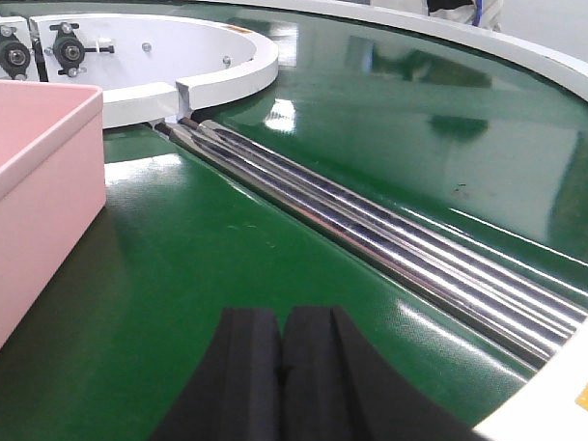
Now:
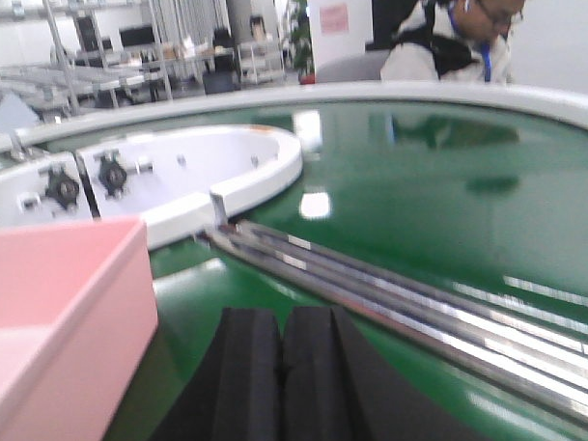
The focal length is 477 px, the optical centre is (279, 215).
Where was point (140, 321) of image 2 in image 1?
[87, 197]
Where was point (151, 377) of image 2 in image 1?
[93, 255]
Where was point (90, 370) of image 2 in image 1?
[28, 233]
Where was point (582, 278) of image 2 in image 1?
[531, 222]
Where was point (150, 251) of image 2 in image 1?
[104, 129]
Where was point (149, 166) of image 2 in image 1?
[110, 47]
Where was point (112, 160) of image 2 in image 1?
[70, 32]
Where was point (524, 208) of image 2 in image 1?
[489, 152]
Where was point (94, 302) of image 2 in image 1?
[38, 163]
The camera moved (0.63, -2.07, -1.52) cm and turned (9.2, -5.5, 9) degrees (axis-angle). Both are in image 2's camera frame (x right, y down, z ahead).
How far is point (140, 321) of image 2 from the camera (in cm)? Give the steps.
Match in image 1: (87, 197)
Lens distortion: small
Corrected for the turn = (87, 197) rotated by (-9.2, 5.5, -9) degrees = (142, 299)
Shift in y = 299 - 321 = -22 px
Pixels from centre = 299 - 215 = 84 px
Depth = (focal length * move down - pixels from centre * move ahead) / shift = (477 * (-2.07) - 84 * (-1.52)) / (-22) = (-987.39 - (-127.68)) / (-22) = -859.71 / (-22) = 39.1 cm
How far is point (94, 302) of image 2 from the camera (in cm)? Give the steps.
Match in image 1: (38, 163)
Lens distortion: small
Corrected for the turn = (38, 163) rotated by (-9.2, 5.5, -9) degrees = (94, 273)
Shift in y = 273 - 302 = -29 px
Pixels from centre = 273 - 215 = 58 px
Depth = (focal length * move down - pixels from centre * move ahead) / shift = (477 * (-2.07) - 58 * (-1.52)) / (-29) = (-987.39 - (-88.16)) / (-29) = -899.23 / (-29) = 31.0 cm
